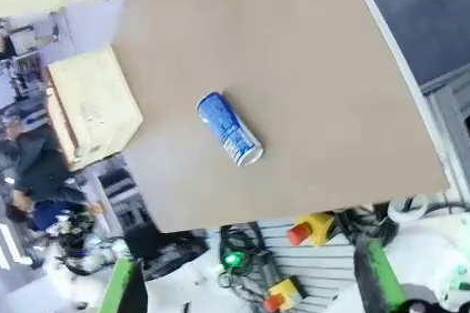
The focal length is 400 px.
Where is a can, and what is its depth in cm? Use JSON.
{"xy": [238, 140], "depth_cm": 64.8}
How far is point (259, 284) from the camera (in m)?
1.19
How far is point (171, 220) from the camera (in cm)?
124.8
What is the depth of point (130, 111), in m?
1.09
